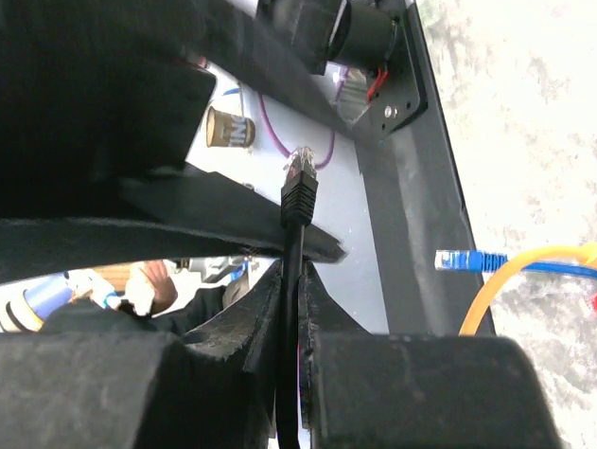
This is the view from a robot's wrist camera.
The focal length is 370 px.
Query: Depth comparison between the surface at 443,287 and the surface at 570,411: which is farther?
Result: The surface at 443,287 is further away.
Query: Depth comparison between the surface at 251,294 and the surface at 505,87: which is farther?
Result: The surface at 505,87 is further away.
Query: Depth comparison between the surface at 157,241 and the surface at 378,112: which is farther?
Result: The surface at 378,112 is further away.
